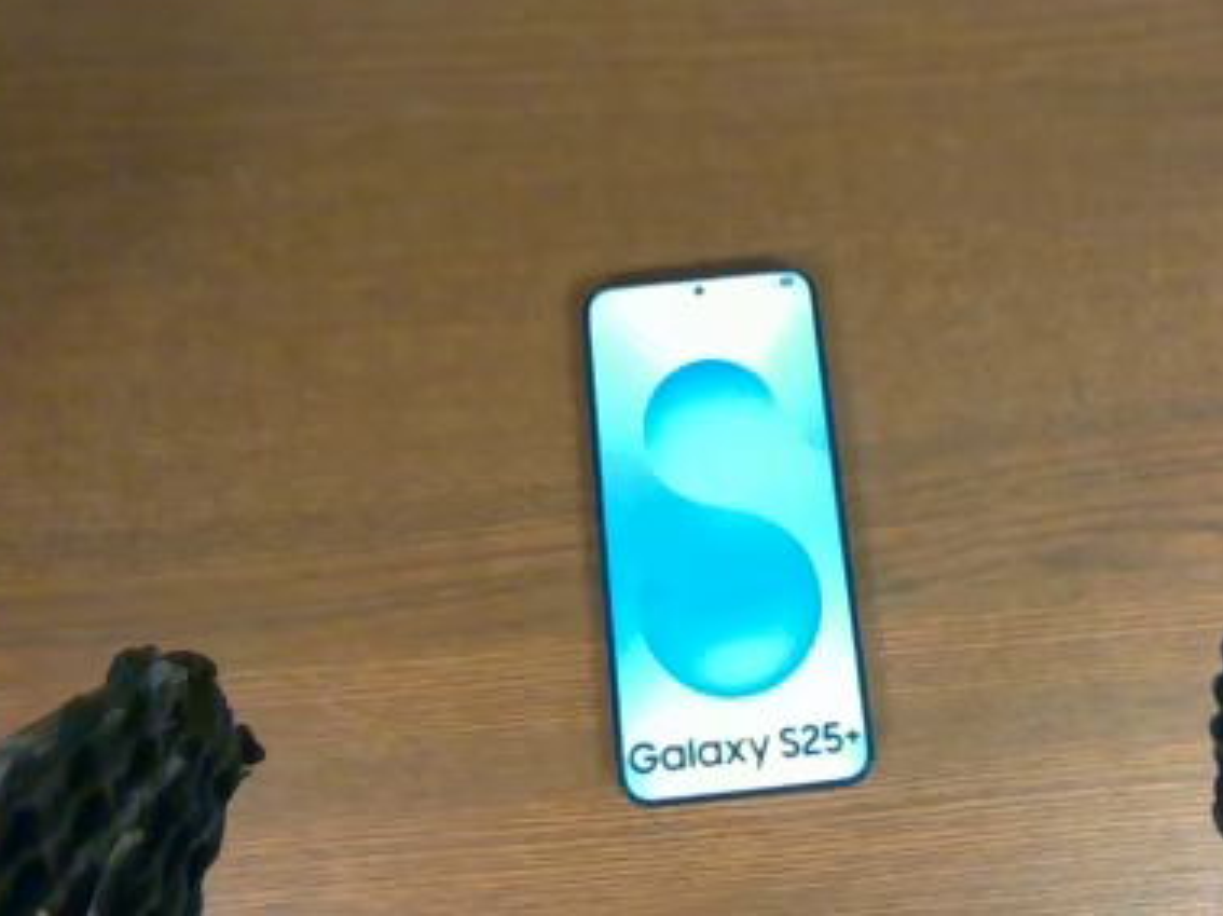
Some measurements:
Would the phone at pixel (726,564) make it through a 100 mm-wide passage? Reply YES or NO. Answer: YES
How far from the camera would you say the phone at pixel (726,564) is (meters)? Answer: About 0.324 m.
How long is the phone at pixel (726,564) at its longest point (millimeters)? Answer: Roughly 157 mm.
